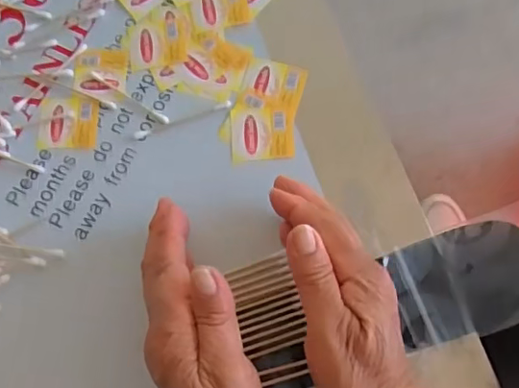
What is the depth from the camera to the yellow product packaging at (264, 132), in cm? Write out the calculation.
Edges: (230, 136), (294, 136)
Physical span across the view ≈ 4.5 cm
Apparent span = 294 - 230 = 64 px
Focal length ≈ 550 px
Depth = focal length · physical span / apparent span = 550 · 4.5 / 64 = 38.7 cm
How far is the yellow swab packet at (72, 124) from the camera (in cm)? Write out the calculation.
Edges: (39, 117), (98, 117)
Physical span across the view ≈ 4.3 cm
Apparent span = 98 - 39 = 59 px
Depth = focal length · physical span / apparent span = 550 · 4.3 / 59 = 40.1 cm
